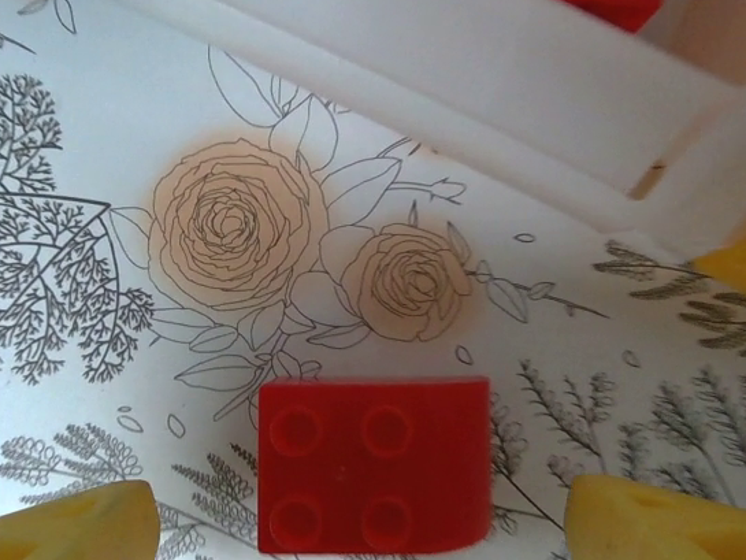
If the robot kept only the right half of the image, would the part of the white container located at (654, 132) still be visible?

yes

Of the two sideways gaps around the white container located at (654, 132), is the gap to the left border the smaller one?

no

